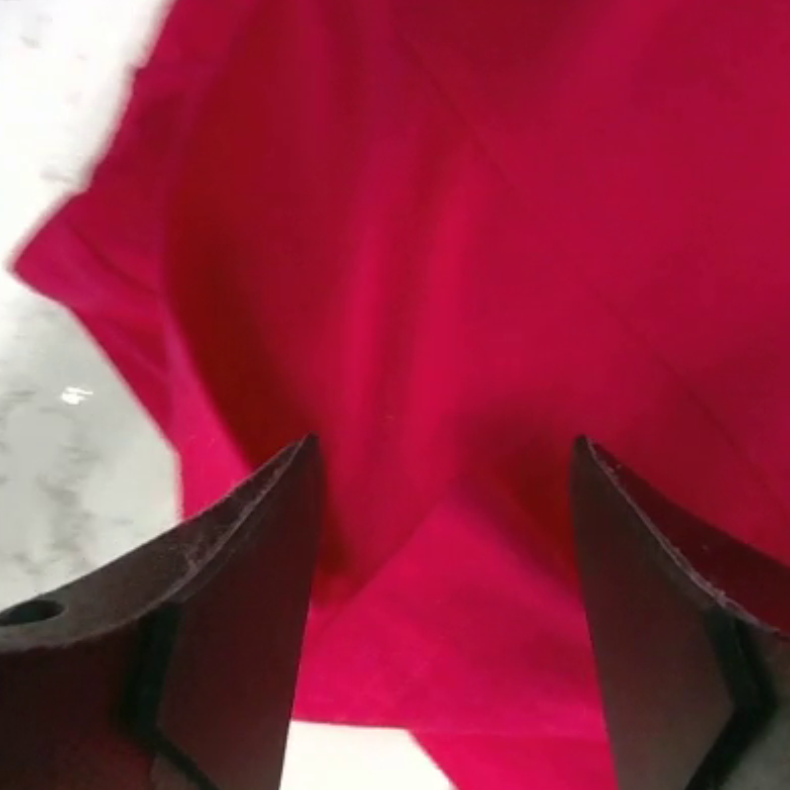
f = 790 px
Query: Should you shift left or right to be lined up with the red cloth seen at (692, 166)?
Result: Right, judging by the image.
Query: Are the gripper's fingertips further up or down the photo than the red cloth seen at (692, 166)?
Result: The gripper's fingertips are further down in the photo.
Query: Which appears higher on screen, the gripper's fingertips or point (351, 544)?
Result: The gripper's fingertips are higher in the frame.
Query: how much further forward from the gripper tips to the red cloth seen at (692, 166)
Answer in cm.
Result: The red cloth seen at (692, 166): 4.8 centimetres.
